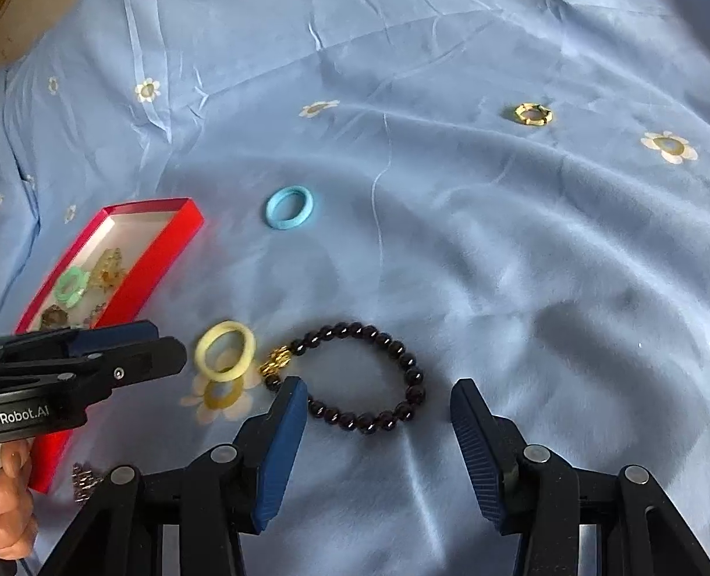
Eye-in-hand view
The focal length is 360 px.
Prompt: Can you tell me which is farther away, point [594, 336] or point [409, 222]?
Response: point [409, 222]

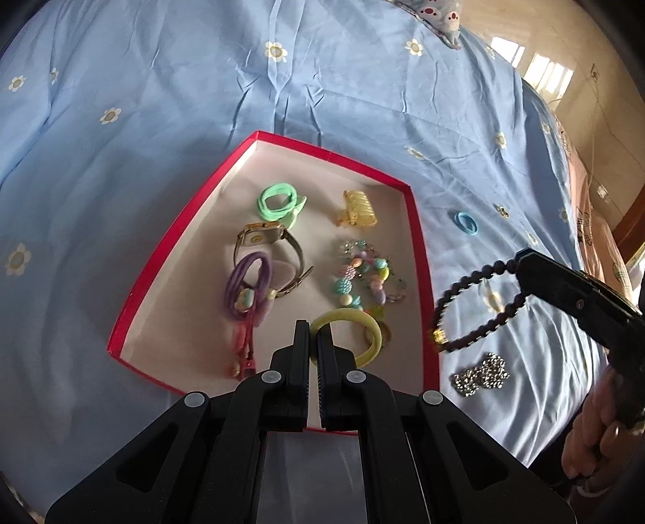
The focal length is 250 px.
Prompt: Can you tell me which is farther away, point [446, 381] or point [217, 114]?
Response: point [217, 114]

